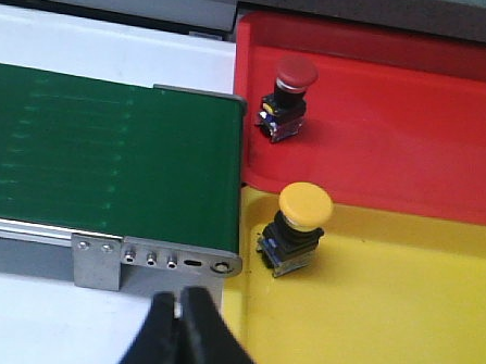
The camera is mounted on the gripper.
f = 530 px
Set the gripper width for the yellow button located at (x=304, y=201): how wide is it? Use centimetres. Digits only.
3.6
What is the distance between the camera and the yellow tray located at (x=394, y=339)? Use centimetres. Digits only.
39.7
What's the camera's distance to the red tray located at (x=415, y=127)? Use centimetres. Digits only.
54.5
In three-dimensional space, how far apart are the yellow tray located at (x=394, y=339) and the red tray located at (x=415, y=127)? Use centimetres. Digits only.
24.1
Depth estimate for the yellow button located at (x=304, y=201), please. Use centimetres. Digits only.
37.4
